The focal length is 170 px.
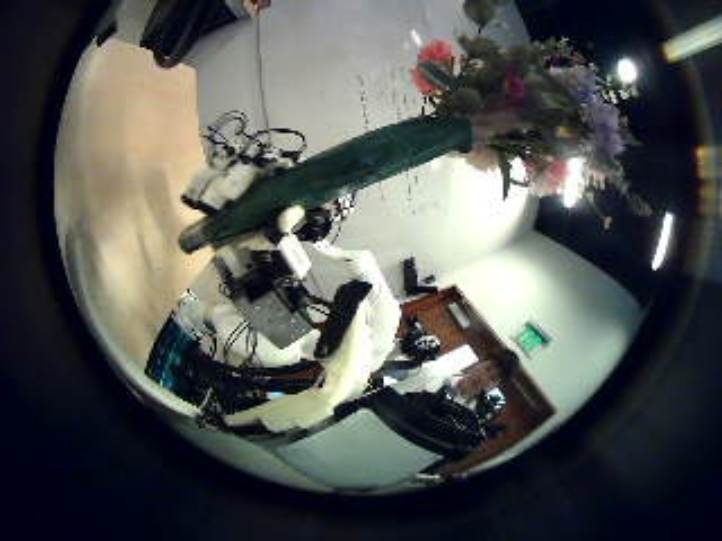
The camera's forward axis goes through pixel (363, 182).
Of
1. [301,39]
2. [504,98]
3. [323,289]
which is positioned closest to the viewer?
[504,98]

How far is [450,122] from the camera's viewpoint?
10.3 cm

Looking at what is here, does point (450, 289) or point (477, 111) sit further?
point (450, 289)

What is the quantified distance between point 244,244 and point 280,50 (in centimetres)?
125.9

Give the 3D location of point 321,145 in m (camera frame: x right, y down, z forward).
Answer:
(-0.265, -0.240, 1.047)

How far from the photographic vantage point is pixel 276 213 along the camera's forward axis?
0.334ft

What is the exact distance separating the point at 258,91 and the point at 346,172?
3.864ft

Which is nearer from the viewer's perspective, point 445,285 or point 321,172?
point 321,172

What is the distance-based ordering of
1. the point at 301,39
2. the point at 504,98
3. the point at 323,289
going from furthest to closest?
the point at 323,289 > the point at 301,39 > the point at 504,98

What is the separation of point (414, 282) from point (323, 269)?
0.791 meters

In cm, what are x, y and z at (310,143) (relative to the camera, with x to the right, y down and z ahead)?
(-33.5, -25.3, 103.1)

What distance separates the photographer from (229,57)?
777 mm

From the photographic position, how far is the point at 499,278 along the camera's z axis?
1300 mm

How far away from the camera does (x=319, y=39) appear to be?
88.3cm

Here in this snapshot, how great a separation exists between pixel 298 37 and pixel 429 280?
86.39 inches

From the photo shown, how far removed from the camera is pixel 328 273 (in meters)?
1.290

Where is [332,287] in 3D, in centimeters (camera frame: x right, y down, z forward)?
(-26.8, 90.8, 133.2)

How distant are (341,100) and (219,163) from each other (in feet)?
3.333

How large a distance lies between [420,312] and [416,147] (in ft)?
5.820

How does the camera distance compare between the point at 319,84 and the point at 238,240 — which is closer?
the point at 238,240

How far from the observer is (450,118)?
10.4cm

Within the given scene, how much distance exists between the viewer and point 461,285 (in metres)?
1.390

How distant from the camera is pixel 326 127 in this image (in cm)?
102.8
